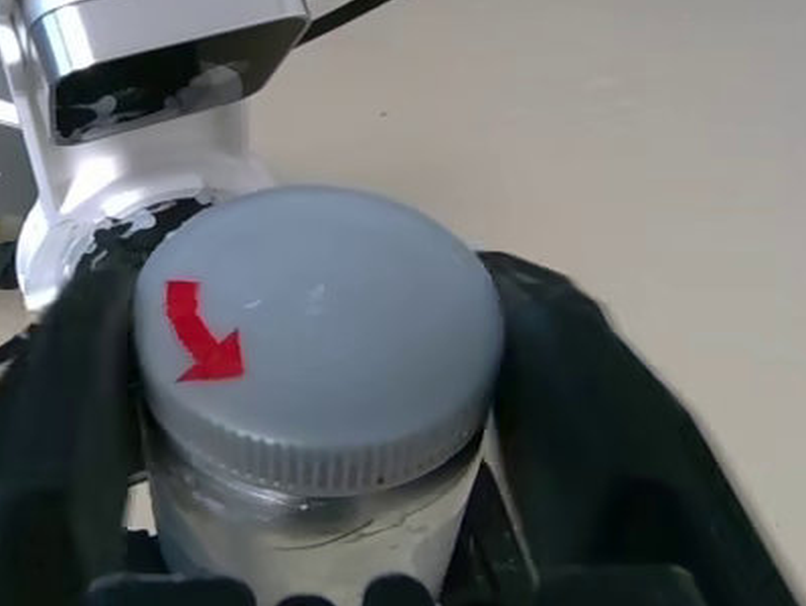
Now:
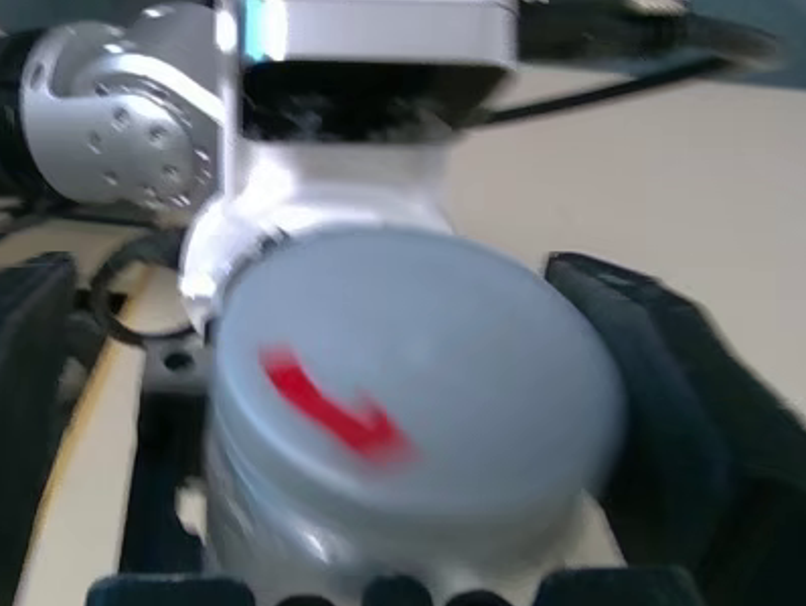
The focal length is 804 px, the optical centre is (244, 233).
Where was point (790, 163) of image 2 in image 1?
[581, 26]
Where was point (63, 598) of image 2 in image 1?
out of view
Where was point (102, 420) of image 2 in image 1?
out of view
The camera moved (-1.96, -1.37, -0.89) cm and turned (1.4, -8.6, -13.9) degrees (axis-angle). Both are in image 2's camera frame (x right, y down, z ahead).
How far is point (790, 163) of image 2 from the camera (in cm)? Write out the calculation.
Same point in image 1: (581, 26)
Lens distortion: too large to triangulate
Depth ~ 49.8 cm
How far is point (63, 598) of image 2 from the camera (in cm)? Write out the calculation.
Same point in image 1: out of view, so can't triangulate
Depth ~ 25.9 cm
